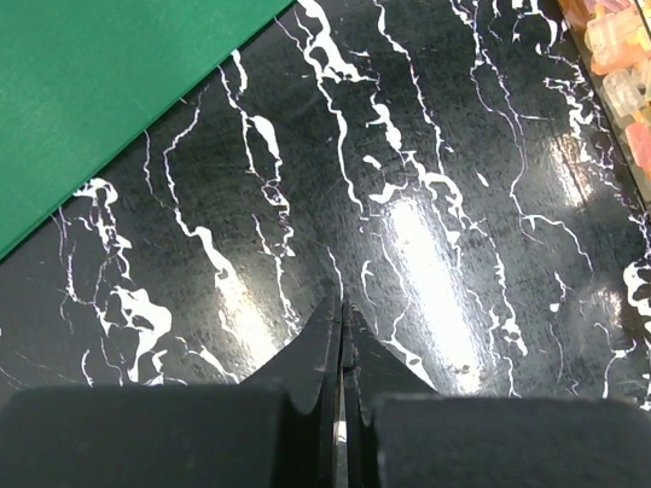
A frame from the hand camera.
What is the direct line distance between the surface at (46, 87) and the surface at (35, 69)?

11 millimetres

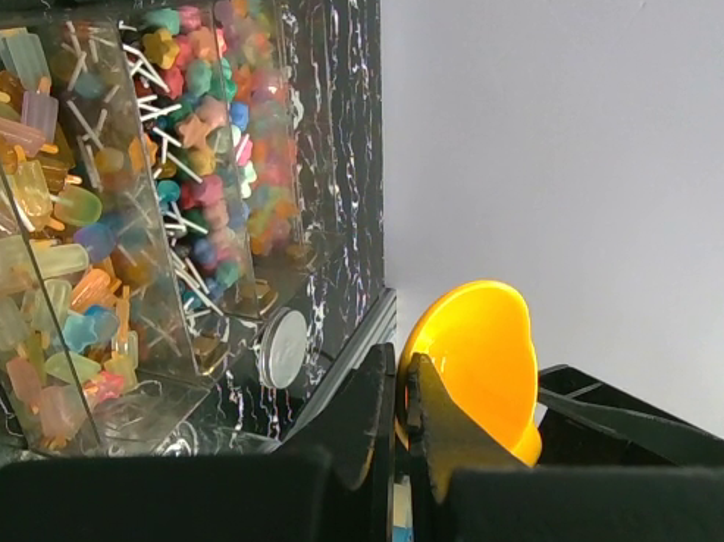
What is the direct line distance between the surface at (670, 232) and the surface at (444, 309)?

759 millimetres

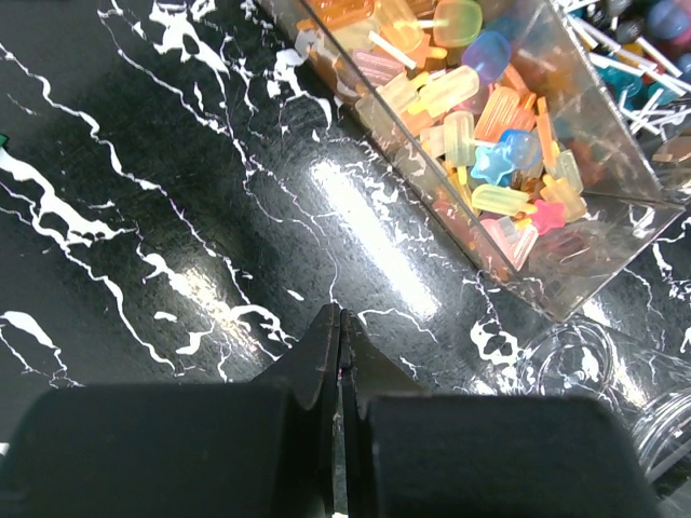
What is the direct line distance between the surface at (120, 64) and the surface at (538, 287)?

230 millimetres

